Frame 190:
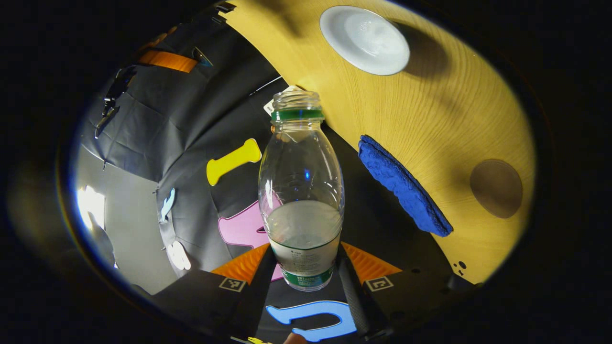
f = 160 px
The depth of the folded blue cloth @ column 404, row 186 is 29 cm.
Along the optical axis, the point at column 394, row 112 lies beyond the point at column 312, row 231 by 9 cm.
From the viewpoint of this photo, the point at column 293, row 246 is 10 cm away.
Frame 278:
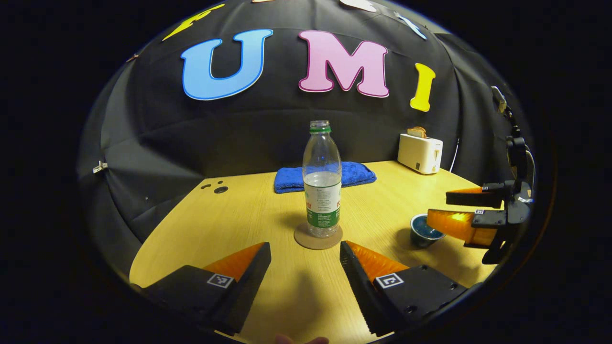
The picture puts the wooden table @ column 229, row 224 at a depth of 31 cm.
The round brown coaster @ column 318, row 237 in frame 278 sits 27 cm from the camera.
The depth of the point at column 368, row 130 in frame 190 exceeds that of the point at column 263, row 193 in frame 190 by 23 cm.
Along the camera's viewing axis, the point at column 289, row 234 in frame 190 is 10 cm out.
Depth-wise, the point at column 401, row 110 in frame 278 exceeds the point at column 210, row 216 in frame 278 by 21 cm.
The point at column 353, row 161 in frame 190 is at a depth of 52 cm.
